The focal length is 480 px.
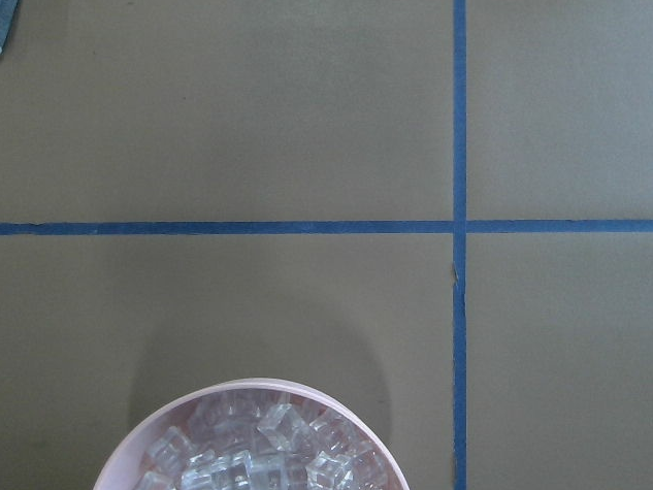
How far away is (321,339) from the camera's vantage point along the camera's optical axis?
0.38 metres

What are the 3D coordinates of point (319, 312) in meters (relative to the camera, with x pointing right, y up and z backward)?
(-0.006, -0.053, -0.380)

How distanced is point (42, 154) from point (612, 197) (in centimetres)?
45.6

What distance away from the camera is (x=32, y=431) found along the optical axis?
380mm

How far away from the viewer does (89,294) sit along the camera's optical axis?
0.38 metres

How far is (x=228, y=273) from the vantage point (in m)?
0.38

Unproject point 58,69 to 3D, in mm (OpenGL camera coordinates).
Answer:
(-213, 140, -378)

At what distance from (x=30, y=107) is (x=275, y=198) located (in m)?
0.21

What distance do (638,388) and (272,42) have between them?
40.3 centimetres

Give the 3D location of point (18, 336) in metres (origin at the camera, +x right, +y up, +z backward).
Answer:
(-0.246, -0.073, -0.379)

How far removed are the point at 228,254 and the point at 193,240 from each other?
0.098ft

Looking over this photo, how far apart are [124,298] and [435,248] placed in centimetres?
25.1

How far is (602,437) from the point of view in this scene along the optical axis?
382 millimetres

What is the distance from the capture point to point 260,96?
0.38m

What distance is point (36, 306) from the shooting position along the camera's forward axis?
0.38 m

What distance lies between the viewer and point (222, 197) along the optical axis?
380 millimetres

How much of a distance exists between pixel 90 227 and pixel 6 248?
0.07m

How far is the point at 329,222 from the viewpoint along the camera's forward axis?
38.0cm
